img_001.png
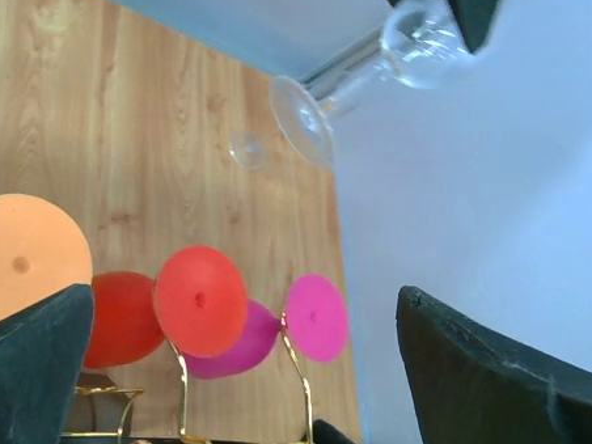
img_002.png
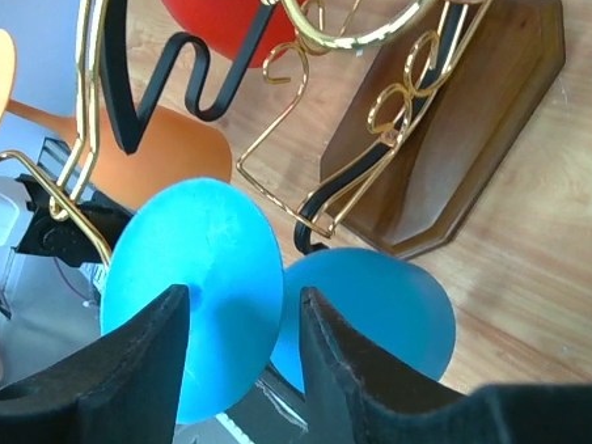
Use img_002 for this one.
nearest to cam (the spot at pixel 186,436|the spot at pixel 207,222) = spot at pixel 207,222
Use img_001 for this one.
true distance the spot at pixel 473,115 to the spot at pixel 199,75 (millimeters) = 424
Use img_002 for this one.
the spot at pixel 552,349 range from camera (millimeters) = 341
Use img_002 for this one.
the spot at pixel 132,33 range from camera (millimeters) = 700
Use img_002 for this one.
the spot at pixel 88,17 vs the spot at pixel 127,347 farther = spot at pixel 88,17
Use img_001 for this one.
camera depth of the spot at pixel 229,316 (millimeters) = 352
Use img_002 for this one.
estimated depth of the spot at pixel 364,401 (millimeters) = 68
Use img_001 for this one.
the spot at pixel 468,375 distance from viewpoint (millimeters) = 100
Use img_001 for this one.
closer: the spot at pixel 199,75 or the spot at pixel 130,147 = spot at pixel 130,147
